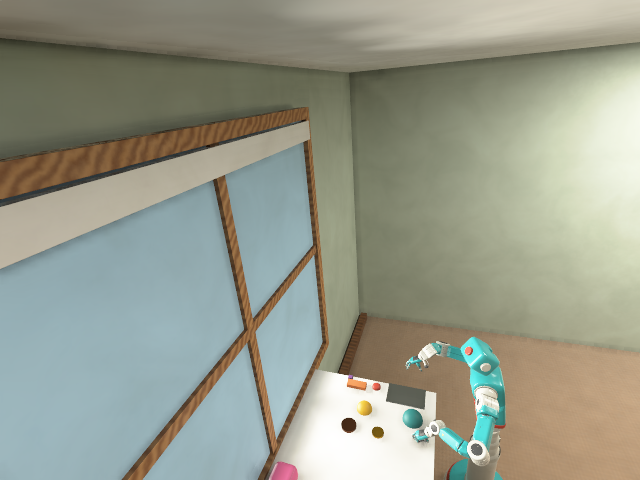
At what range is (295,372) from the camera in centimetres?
200.1

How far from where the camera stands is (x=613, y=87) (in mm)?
2452

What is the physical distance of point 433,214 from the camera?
3.247 meters

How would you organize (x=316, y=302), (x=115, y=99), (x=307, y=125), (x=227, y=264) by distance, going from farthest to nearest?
(x=316, y=302) > (x=307, y=125) > (x=227, y=264) > (x=115, y=99)

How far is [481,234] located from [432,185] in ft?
2.163

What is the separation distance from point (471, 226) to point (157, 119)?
9.518ft

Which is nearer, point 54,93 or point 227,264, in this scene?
point 54,93

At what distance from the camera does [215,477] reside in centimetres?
128.6

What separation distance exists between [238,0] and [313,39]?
51.0 centimetres

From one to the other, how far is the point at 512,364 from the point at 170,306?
3238mm

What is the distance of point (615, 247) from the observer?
286.2 centimetres

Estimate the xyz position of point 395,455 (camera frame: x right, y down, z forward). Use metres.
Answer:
(0.379, 1.083, 1.693)

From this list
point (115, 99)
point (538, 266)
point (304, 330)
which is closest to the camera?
point (115, 99)

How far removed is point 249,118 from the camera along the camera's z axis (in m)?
1.310

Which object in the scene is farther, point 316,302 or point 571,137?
point 571,137

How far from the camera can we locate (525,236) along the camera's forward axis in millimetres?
3059

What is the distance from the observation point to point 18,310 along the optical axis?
0.640m

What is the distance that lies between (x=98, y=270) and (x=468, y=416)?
9.459 ft

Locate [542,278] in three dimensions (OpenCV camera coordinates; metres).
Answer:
(2.088, 0.361, 3.160)

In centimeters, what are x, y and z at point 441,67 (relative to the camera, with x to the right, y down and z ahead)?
(98.9, -140.5, 274.3)

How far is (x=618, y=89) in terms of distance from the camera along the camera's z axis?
96.36 inches

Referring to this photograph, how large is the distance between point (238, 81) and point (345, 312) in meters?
2.488

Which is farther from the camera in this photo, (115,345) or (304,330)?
(304,330)
